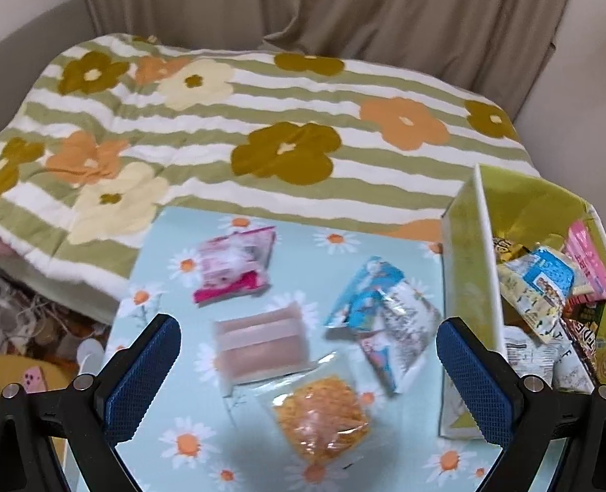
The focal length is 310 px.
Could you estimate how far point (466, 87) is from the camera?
I'd estimate 45.5 in.
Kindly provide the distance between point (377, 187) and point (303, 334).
About 19.4 in, straight-line.
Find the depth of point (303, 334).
Looks like 12.1 in.
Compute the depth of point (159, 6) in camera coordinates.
Maybe 39.3 in.
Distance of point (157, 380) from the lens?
The camera is 3.3 in from point (157, 380).
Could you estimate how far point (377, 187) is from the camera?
The camera is 27.8 in from point (377, 187).
